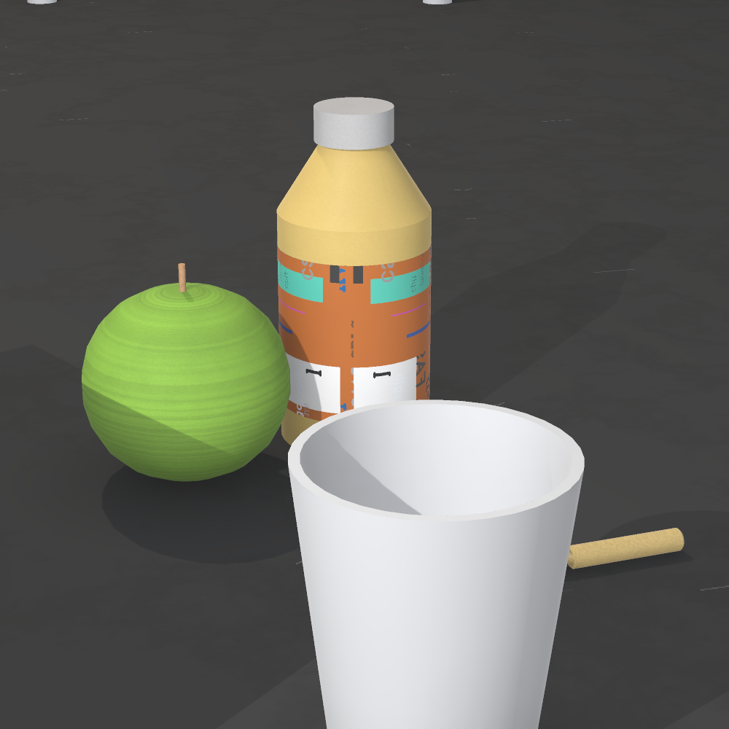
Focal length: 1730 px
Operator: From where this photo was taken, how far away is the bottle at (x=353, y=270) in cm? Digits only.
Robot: 63.6
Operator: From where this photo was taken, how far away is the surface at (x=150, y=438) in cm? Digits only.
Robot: 61.2
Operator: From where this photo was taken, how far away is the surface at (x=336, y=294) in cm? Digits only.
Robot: 64.0
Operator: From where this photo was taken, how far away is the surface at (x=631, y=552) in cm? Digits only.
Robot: 58.3
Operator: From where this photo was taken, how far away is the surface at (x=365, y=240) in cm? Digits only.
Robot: 63.3
